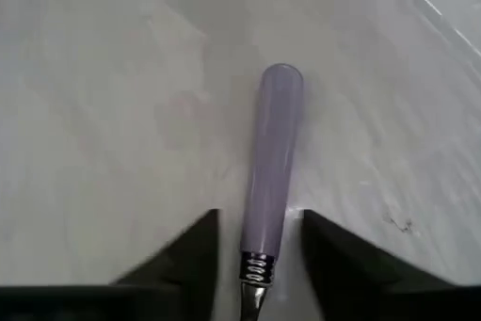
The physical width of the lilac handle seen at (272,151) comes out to 1.2 cm.
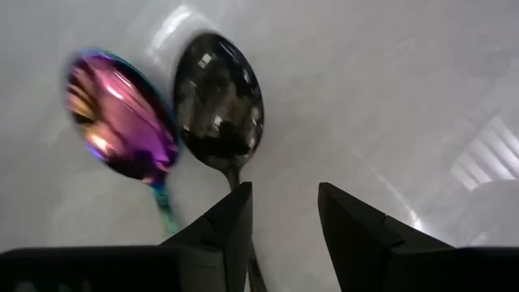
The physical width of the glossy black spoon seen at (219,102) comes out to 4.9 cm.
